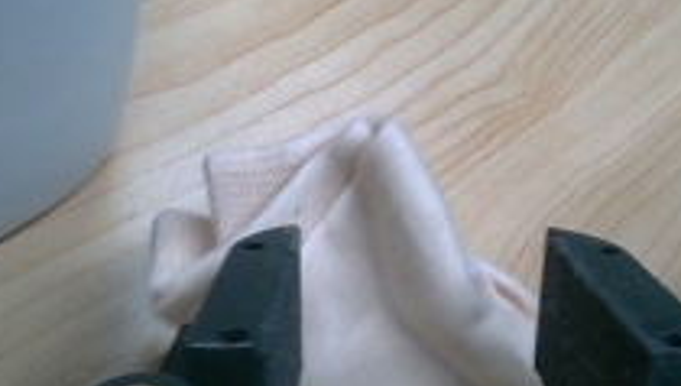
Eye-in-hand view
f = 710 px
Is distance camera to point x=235, y=371 smaller than 2 inches?
A: Yes
B: No
B
How far is point x=384, y=384 from where the picture was taken?
A: 2.2 inches
B: 9.1 inches
C: 18.4 inches
D: 4.4 inches
D
Quick one: point x=79, y=170 or point x=364, y=300, which is farther out from the camera?
A: point x=364, y=300
B: point x=79, y=170
B
Can you tell if point x=157, y=335 is more than 3 inches away from the camera?
A: No
B: Yes
B
